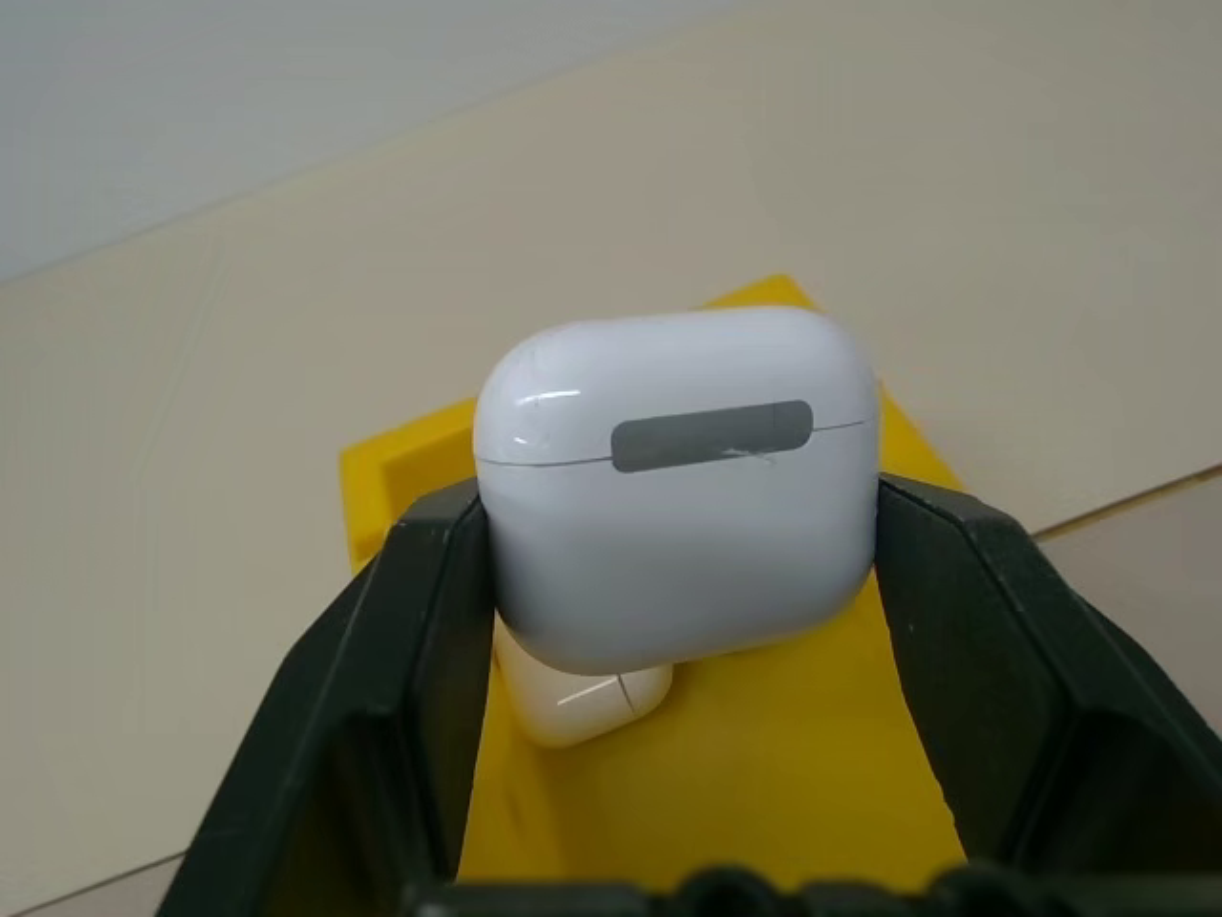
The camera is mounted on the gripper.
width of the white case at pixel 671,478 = 2 inches.
